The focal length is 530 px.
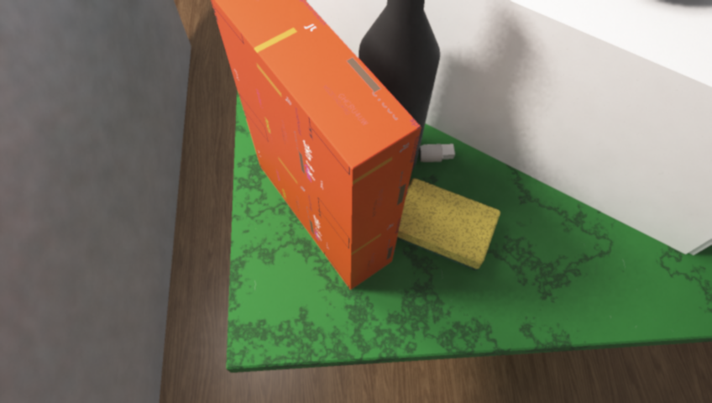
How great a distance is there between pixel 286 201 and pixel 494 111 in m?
0.258

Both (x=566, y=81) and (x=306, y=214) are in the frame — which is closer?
(x=566, y=81)

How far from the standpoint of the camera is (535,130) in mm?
584

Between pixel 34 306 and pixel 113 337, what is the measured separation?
0.915 ft

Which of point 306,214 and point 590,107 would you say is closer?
point 590,107

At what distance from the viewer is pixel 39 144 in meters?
0.783

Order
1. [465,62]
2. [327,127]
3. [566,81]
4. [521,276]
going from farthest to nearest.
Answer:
[521,276]
[465,62]
[566,81]
[327,127]

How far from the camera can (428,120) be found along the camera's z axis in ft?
2.219

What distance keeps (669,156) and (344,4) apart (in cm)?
36.6

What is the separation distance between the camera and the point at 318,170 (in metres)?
0.420

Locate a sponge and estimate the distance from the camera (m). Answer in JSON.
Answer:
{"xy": [447, 224], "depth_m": 0.593}

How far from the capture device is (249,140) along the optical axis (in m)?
0.670

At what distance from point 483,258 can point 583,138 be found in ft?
0.530

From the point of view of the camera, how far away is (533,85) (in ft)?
1.747

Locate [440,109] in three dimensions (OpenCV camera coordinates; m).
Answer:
(0.102, -0.111, 0.645)

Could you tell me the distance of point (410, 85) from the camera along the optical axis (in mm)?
482

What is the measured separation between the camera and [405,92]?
49.1cm

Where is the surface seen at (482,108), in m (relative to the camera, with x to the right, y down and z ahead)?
(0.143, -0.105, 0.603)
